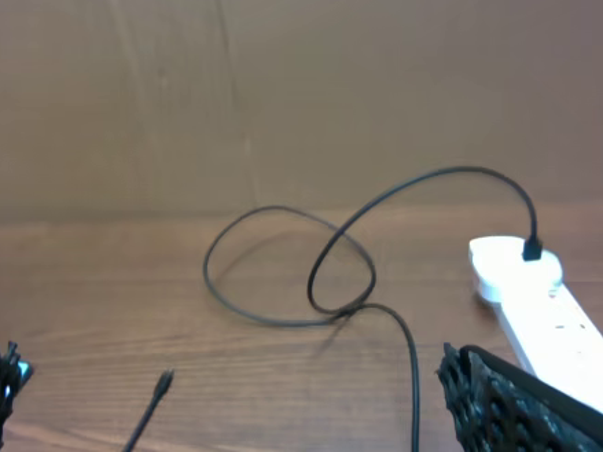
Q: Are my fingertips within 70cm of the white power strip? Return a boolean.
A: true
